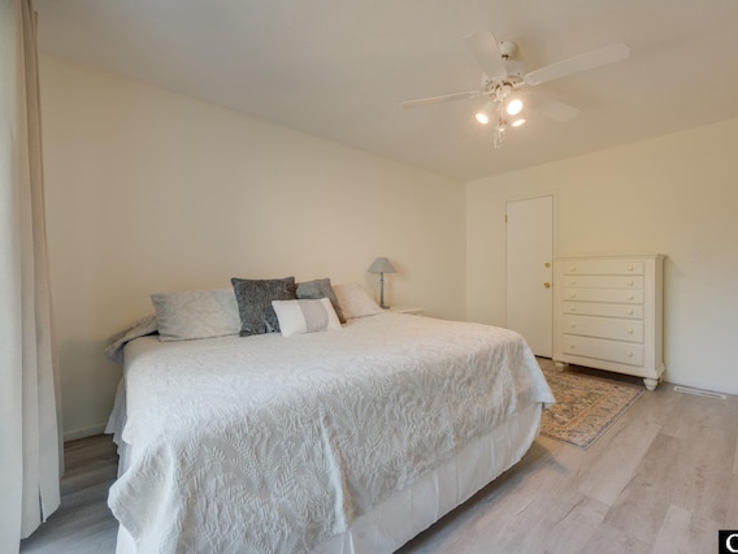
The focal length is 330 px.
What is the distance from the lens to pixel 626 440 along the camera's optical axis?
202 cm

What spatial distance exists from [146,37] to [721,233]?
443 centimetres

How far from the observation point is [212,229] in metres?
2.62

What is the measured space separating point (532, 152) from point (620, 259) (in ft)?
4.57

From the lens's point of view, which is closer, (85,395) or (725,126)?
(85,395)

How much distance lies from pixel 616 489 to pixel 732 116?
312cm

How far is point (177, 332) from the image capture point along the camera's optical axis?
2.00 m

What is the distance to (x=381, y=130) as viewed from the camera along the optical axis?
299 cm

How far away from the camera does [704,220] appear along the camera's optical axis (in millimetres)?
2821

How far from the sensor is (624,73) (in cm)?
203

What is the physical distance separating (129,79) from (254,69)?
0.90 meters

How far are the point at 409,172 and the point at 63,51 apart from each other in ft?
9.87

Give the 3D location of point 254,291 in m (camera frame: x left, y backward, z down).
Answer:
(0.76, -2.25, 0.10)

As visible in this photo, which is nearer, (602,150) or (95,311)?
(95,311)

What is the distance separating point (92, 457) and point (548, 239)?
4376mm

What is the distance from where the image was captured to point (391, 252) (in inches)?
150

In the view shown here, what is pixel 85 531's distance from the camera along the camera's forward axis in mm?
1421

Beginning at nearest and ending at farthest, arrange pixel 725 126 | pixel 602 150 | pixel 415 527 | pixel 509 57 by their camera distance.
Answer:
pixel 415 527
pixel 509 57
pixel 725 126
pixel 602 150

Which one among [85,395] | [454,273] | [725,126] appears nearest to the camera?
[85,395]

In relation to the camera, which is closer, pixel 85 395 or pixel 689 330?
pixel 85 395

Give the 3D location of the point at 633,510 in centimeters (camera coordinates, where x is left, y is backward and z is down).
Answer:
(-118, -144, 104)

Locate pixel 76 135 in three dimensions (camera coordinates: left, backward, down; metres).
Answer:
(1.80, -2.14, -0.87)

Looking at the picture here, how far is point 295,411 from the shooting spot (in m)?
1.04
